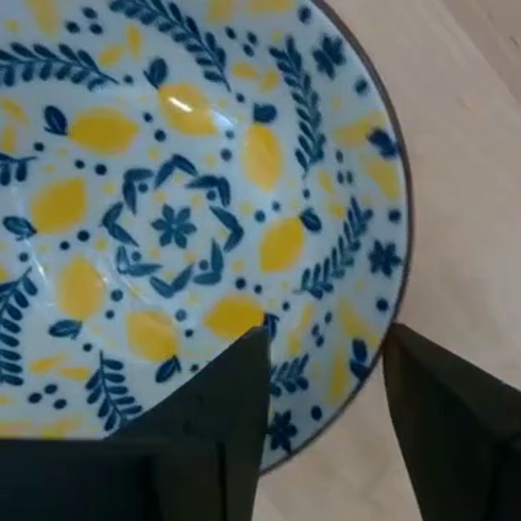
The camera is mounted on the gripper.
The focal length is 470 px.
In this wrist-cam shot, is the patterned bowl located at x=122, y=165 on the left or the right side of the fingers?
left
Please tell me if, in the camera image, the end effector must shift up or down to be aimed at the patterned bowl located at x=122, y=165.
up
